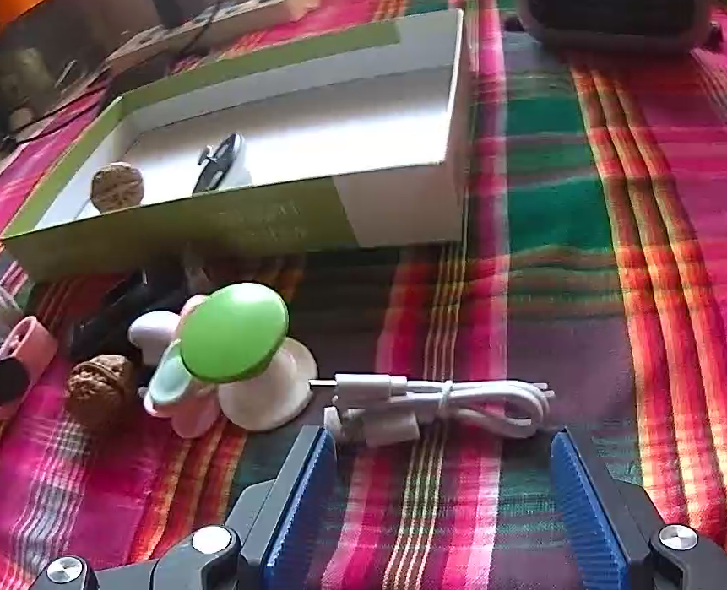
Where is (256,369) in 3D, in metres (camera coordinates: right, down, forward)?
(-0.028, 0.019, 0.133)

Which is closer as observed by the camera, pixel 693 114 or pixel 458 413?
pixel 458 413

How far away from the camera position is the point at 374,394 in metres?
0.135

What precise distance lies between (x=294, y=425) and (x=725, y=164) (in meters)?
0.193

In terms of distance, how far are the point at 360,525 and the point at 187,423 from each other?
68 mm

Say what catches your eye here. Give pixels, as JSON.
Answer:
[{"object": "coiled white charging cable", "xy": [442, 404]}]

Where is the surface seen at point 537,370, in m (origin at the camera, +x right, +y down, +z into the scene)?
(0.048, 0.021, 0.139)

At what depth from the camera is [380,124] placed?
0.249m

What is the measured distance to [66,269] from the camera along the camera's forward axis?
239mm

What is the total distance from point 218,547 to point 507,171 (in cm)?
17.5

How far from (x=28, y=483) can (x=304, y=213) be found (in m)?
0.154

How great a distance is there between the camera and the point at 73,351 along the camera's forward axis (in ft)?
0.587

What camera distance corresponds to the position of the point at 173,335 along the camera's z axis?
0.162 meters

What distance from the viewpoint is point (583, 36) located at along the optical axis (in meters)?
0.246

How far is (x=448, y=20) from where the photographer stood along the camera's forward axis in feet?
0.823

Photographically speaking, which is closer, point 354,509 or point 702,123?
point 354,509

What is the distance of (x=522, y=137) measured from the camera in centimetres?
21.4
